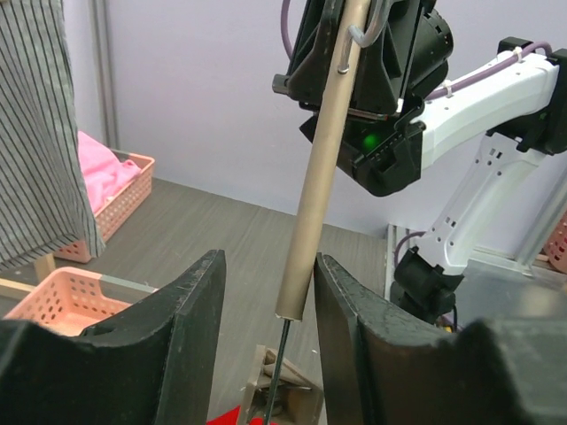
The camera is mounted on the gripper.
Please tell me the depth of the bar seen at (322, 168) as seen from the camera.
Answer:
Approximately 14.0 centimetres.
Which way should the end effector shift to line up with the bar seen at (322, 168), left or right?
Answer:
Right.
